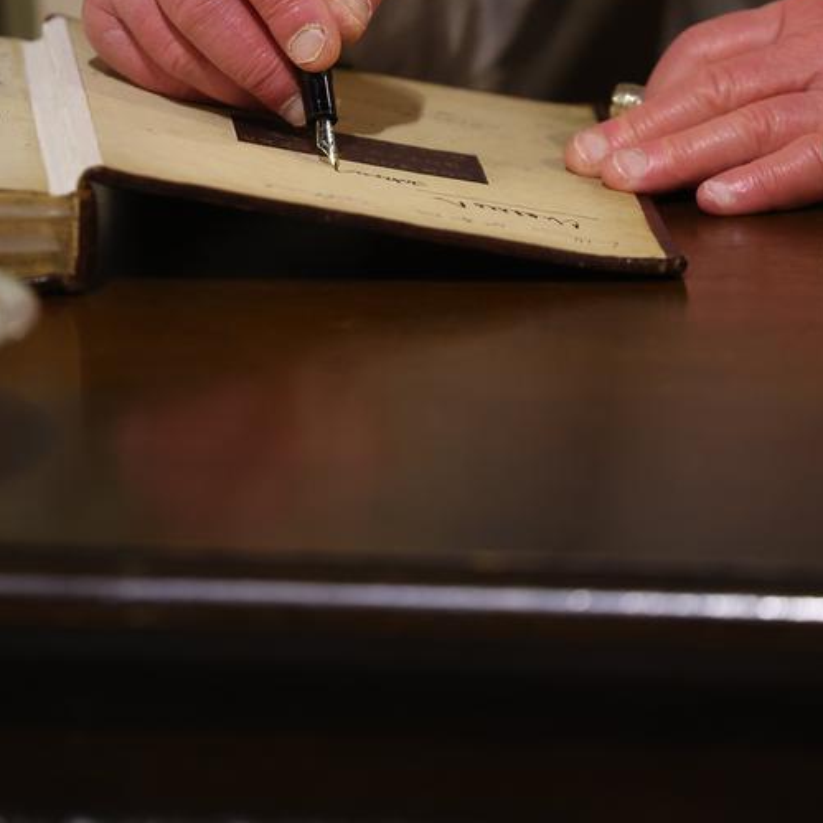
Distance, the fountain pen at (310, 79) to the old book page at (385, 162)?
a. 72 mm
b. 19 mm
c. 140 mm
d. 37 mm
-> d
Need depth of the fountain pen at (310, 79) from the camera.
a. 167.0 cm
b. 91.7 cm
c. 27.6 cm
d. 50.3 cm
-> b
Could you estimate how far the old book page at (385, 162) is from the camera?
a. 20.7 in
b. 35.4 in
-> b
